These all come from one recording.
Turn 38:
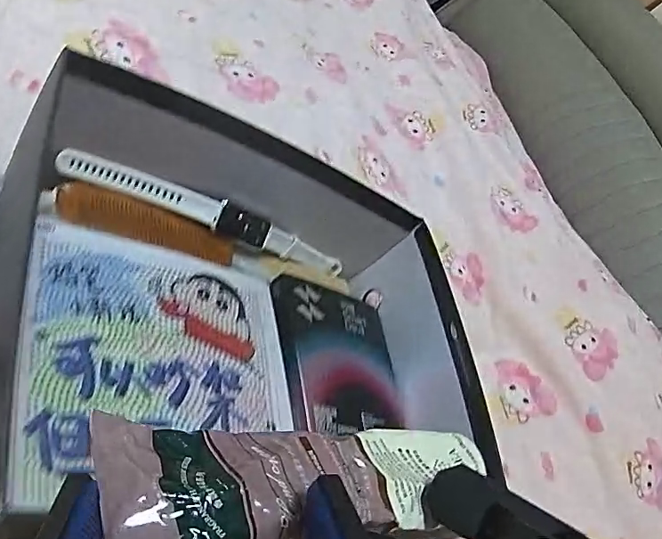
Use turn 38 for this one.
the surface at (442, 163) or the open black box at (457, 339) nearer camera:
The open black box at (457, 339)
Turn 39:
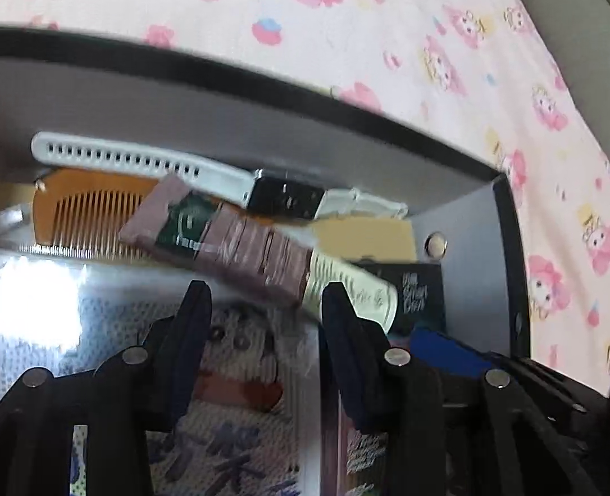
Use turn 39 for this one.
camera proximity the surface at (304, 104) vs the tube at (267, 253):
The surface at (304, 104)
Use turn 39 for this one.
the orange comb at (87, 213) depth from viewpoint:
5.1 inches
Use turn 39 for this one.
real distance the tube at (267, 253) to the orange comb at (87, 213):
3.2 inches
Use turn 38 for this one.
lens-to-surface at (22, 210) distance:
8.0 inches
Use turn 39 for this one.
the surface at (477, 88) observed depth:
15.4 inches
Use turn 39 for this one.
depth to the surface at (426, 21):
14.5 inches
